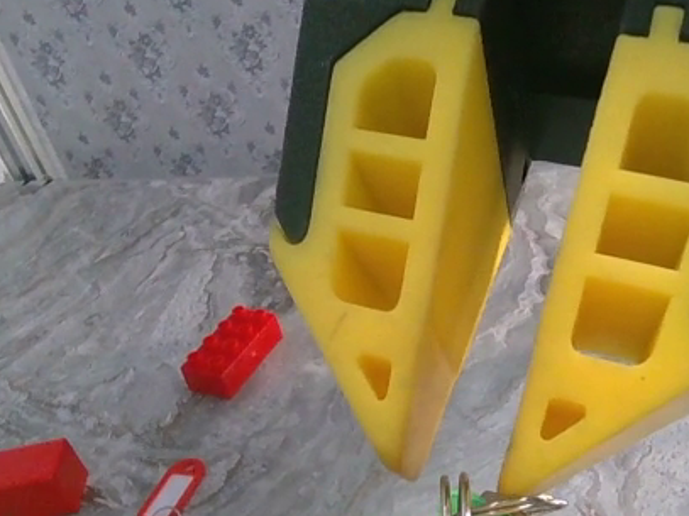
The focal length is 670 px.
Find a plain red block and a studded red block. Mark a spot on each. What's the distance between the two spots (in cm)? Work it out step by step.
Plain red block: pixel (11, 484), depth ≈ 32.9 cm
Studded red block: pixel (232, 351), depth ≈ 40.9 cm
Offset in the image plane ≈ 11.0 cm
Depth offset = 40.9 - 32.9 = 8.0 cm
Straight-line distance = sqrt(offset in the image plane^2 + depth offset^2) = sqrt(11.0^2 + 8.0^2) = 13.6 cm
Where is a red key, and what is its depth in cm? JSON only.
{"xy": [170, 498], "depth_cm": 34.7}
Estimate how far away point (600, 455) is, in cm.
9.1
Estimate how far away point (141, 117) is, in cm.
73.5
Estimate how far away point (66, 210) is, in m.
0.640
